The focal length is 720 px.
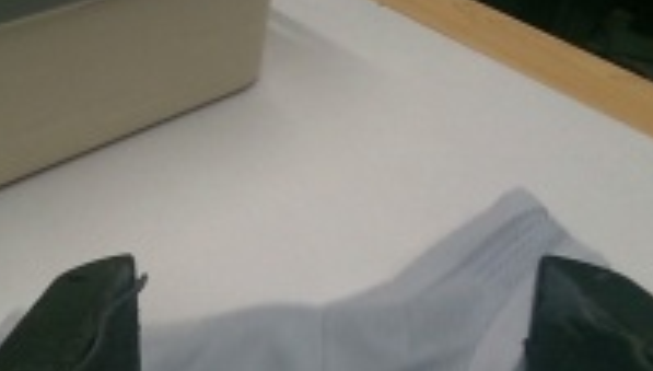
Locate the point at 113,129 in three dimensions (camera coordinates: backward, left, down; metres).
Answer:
(-0.308, 0.093, -0.024)

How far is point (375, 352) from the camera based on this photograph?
0.789 feet

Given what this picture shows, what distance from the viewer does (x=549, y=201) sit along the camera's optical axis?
32.1cm

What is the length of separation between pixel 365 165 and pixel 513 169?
0.069m

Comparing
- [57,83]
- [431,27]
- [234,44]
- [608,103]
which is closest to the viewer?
[57,83]

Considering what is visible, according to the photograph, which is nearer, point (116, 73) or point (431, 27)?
point (116, 73)

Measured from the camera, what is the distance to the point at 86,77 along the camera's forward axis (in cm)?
28.1

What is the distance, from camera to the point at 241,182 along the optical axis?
305mm

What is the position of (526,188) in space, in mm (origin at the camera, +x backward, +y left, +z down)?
(-327, -89, 2)

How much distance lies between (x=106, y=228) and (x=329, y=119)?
0.126 m

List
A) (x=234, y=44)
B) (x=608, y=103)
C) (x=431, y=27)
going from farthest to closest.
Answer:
(x=431, y=27), (x=608, y=103), (x=234, y=44)

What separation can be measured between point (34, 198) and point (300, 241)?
0.109 meters

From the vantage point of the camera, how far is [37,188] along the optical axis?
286 millimetres

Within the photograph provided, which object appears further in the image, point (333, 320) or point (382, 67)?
point (382, 67)

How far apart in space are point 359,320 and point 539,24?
141.0 centimetres

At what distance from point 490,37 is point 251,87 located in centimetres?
19.2

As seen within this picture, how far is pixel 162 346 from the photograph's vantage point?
9.06 inches

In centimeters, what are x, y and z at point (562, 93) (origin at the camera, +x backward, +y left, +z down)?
(-43.8, -13.8, -5.3)

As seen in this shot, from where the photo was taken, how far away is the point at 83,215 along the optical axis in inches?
10.91

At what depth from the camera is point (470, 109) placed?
373mm

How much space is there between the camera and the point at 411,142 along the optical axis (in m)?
0.344

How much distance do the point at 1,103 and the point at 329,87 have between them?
0.169m
